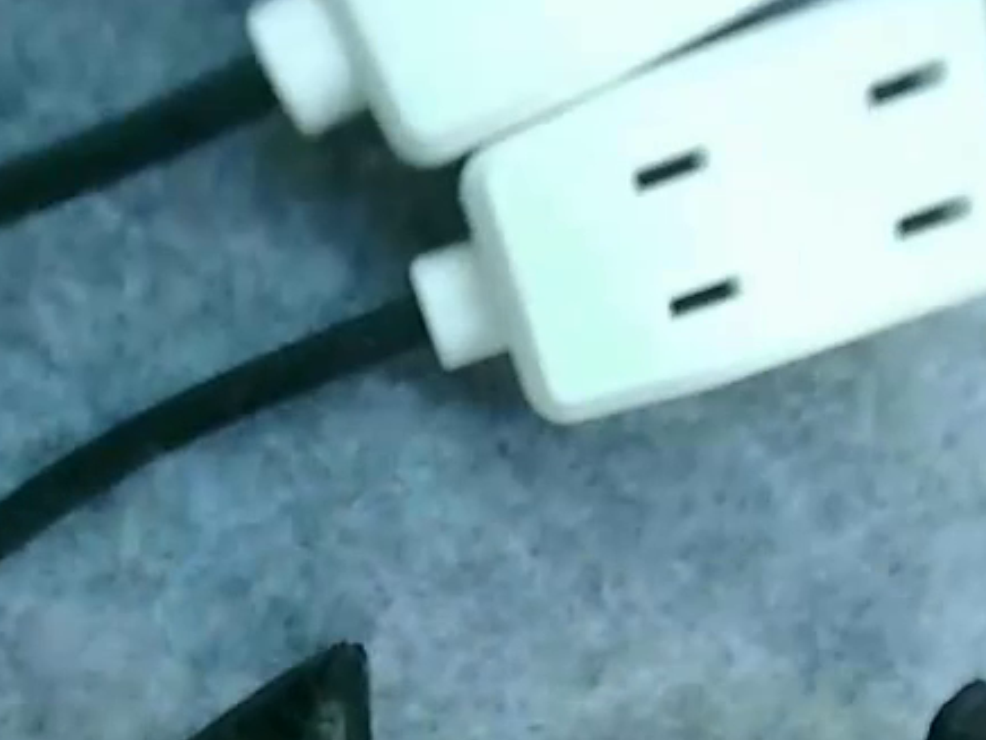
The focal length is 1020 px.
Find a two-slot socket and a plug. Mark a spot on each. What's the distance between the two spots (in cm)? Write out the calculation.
Two-slot socket: at (926, 78), depth ≈ 9.0 cm
Plug: at (801, 186), depth ≈ 9.2 cm
Gap in the image plane ≈ 1.4 cm
Depth gap = 9.2 − 9.0 = 0.2 cm
Total distance = √(gap in the image plane² + depth gap²) = √(1.4² + 0.2²) = 1.4 cm
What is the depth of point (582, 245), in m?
0.093
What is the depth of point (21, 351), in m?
0.109
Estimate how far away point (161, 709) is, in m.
0.119
